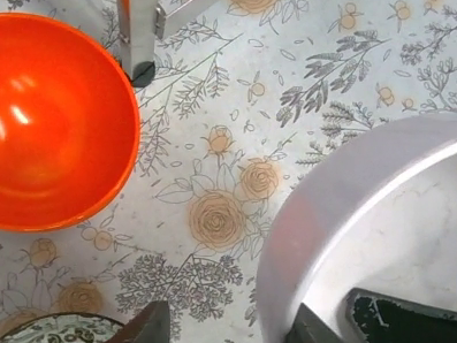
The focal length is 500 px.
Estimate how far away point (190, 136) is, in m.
0.341
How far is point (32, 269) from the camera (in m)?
0.317
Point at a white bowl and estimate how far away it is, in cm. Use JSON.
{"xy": [449, 215], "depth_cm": 17.1}
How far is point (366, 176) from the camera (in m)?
0.116
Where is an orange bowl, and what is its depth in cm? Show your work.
Pixel: (20, 114)
Endpoints: (18, 14), (18, 230)
Apparent span = 230 − 14 = 216 px
True span ≈ 11.1 cm
Depth = focal length × true span ÷ apparent span = 500 × 11.1 ÷ 216 = 25.7 cm
